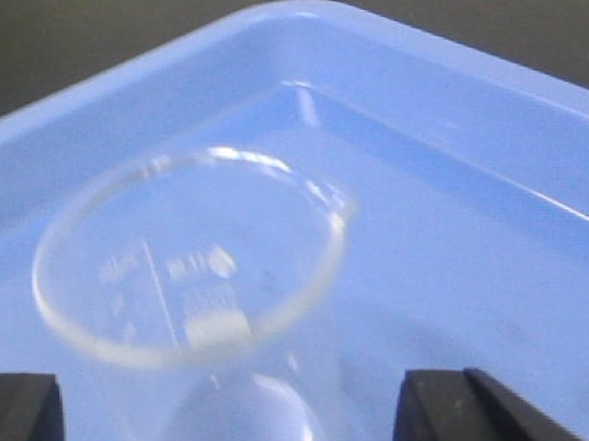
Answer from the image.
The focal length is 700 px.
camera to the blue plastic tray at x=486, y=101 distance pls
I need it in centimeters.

24.5 centimeters.

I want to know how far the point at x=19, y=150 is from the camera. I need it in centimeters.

24.7 centimeters.

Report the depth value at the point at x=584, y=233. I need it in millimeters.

231 millimeters.

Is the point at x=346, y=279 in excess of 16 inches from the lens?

No.

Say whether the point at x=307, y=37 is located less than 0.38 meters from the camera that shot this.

Yes.

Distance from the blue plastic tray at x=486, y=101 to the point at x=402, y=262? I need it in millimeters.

62 millimeters.

